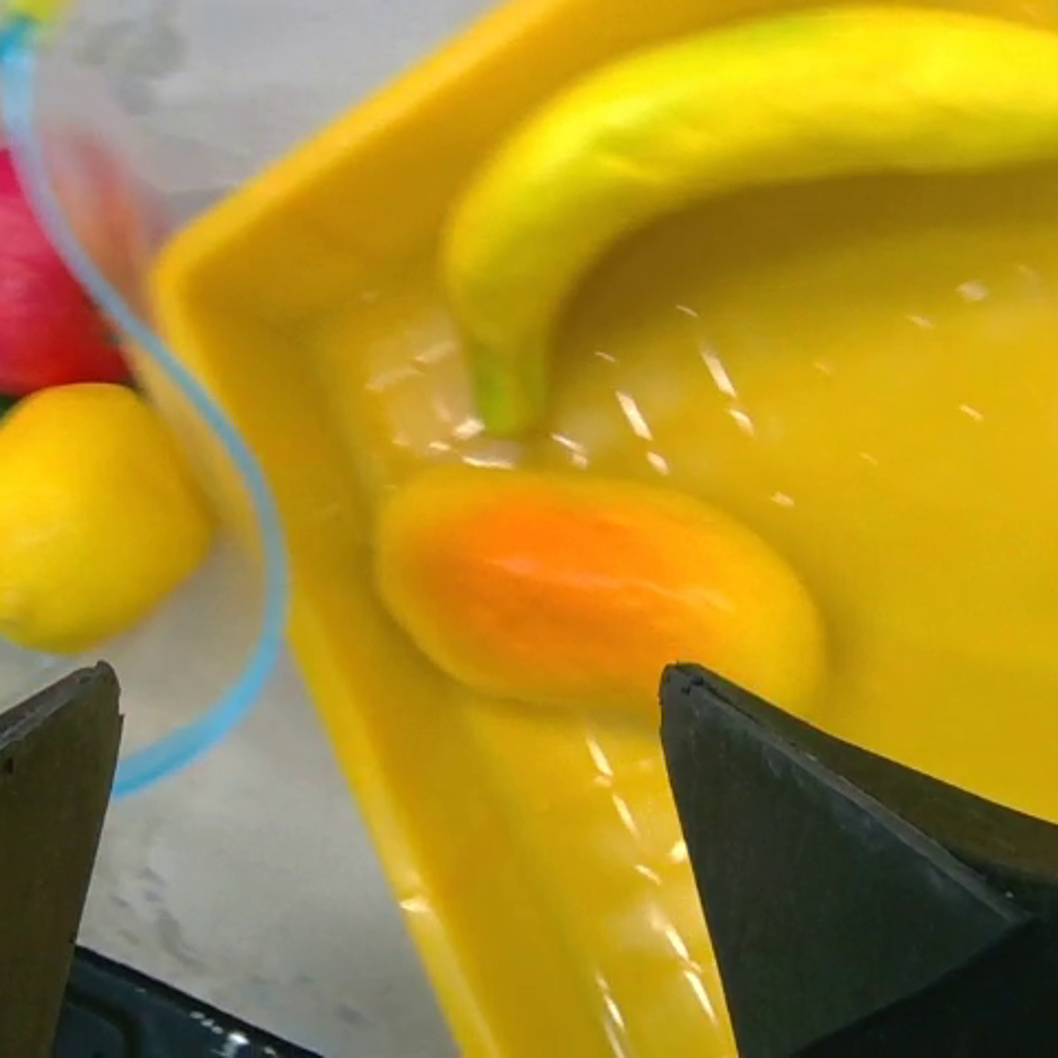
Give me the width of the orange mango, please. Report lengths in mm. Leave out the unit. 57
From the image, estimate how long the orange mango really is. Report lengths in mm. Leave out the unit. 112
